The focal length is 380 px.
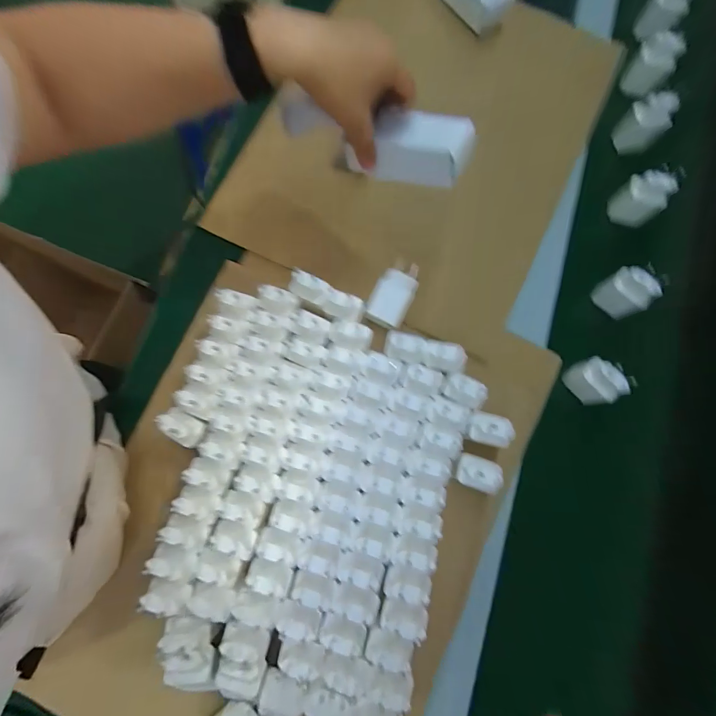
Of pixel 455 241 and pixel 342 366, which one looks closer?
pixel 342 366

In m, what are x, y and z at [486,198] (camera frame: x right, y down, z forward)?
(0.204, -0.253, 0.598)

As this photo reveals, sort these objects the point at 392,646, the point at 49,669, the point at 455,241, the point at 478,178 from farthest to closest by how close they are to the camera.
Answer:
1. the point at 455,241
2. the point at 478,178
3. the point at 49,669
4. the point at 392,646

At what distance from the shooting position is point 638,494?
70.1cm

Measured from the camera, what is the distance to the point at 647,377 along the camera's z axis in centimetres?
72.1

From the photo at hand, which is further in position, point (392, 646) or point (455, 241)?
point (455, 241)

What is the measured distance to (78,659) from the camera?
1.225 feet

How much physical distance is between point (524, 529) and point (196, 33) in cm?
85.5

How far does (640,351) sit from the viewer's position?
0.718 meters

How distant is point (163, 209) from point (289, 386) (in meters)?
0.389

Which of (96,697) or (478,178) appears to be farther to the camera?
(478,178)

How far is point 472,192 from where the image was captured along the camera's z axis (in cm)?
59.6

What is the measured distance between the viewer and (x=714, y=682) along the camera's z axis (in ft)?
1.752

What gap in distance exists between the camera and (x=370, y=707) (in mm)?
315

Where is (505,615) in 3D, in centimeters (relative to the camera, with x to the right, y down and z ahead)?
(25.8, 45.1, 66.1)

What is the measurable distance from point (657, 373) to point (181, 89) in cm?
85.3

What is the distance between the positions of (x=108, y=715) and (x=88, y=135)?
521 mm

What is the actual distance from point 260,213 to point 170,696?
0.533 metres

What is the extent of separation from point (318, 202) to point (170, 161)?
0.758 feet

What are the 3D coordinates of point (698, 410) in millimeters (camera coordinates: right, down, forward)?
(617, 94, 681)

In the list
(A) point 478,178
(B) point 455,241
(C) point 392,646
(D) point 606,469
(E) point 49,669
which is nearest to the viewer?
(C) point 392,646

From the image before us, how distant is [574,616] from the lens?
2.080 feet

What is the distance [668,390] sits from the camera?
2.319 feet
